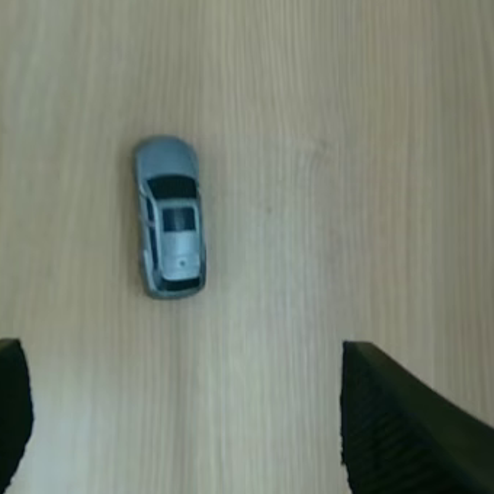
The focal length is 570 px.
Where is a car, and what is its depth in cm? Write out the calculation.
Location: (166, 167)
Endpoints: (164, 135), (176, 297)
Size in the image = √((176 - 164)² + (297 - 135)²) = 162 px
Real size ≈ 6.8 cm
Distance = focal length × real size / size in the image = 570 × 6.8 / 162 = 23.9 cm
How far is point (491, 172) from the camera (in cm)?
31.4
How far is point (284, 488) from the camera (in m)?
0.254
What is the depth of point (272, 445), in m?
0.254
